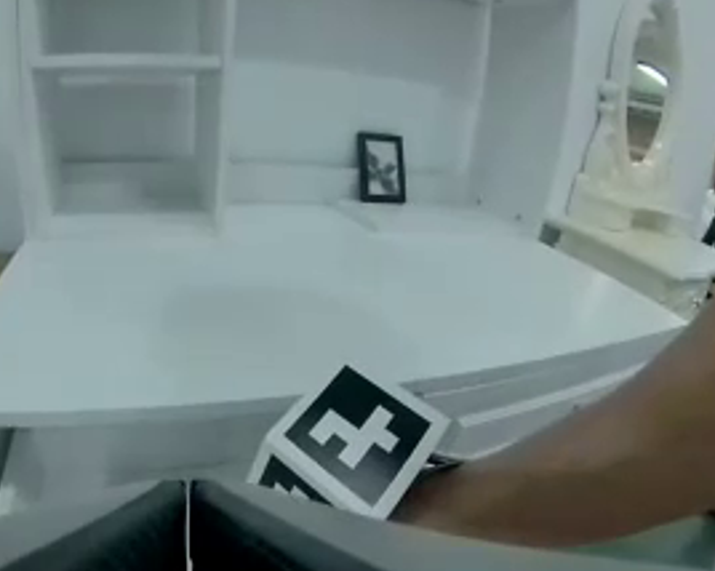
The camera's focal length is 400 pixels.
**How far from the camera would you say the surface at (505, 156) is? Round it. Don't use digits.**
forty inches

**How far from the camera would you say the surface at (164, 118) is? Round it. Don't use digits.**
twenty-seven inches

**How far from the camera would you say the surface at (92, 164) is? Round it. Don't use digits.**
twenty-five inches

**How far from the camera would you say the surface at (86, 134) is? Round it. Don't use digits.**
twenty-four inches

